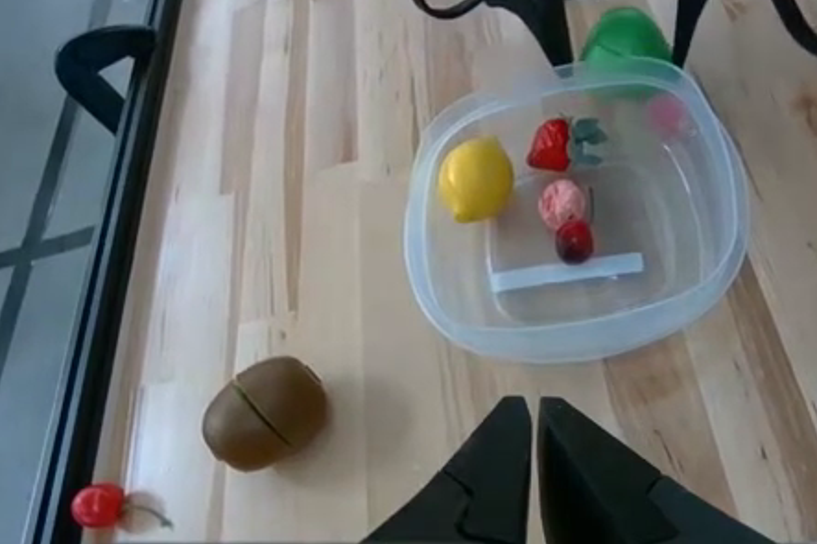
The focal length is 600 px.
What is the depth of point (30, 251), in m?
1.852
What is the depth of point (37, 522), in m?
0.342
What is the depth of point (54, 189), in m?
1.943
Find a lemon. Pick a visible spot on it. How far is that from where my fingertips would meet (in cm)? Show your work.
Where the fingertips would meet: at (543, 428), depth ≈ 11.0 cm
Lemon: at (474, 181), depth ≈ 34.2 cm
Ahead = object depth − fingertip depth = 34.2 − 11.0 = 23.2 cm
Right of the fingertips ≈ -1.8 cm
Down from the fingertips ≈ -10.1 cm
Straight-line distance = √(ahead² + right² + down²) = √(23.2² + (-1.8)² + (-10.1)²) = 25.4 cm
